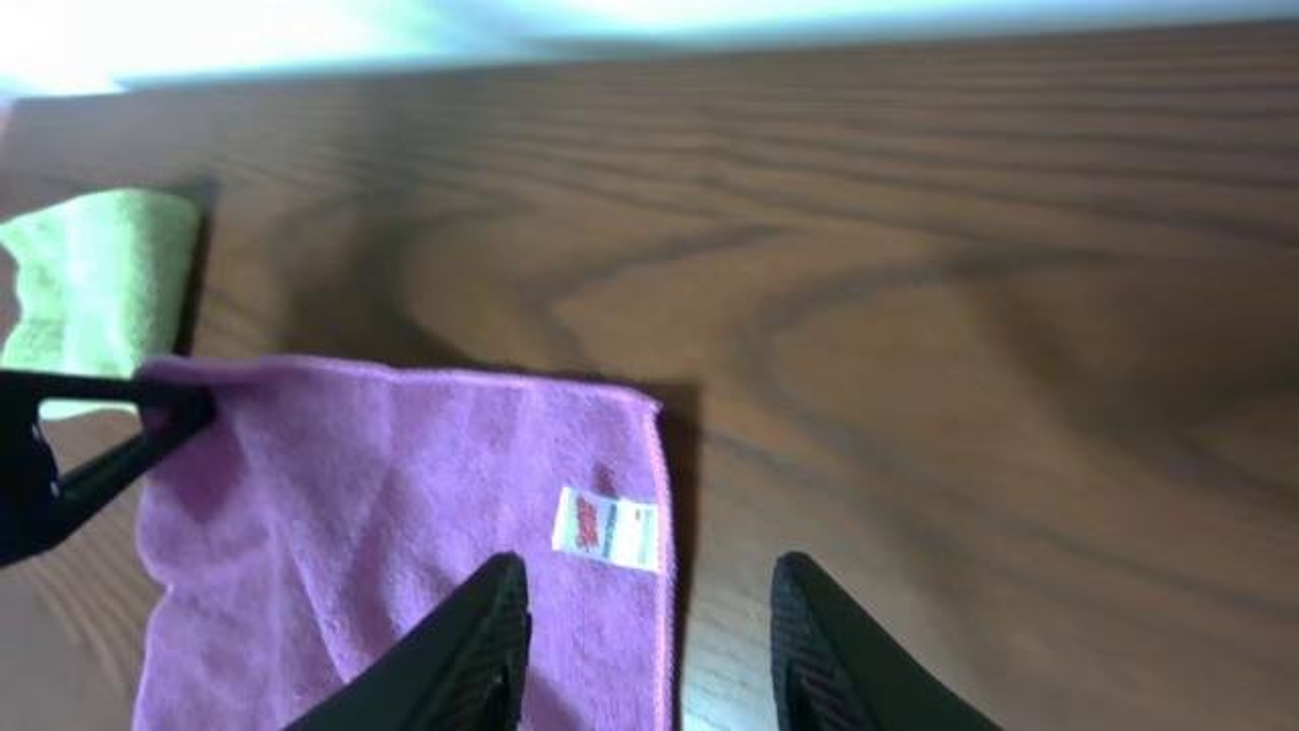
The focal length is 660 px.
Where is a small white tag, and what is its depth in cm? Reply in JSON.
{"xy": [605, 528], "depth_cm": 22.4}
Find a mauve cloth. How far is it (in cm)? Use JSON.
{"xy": [372, 474], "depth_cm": 27.9}
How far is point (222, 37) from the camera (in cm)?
38.7
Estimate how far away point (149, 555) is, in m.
0.318
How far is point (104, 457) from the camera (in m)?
0.258
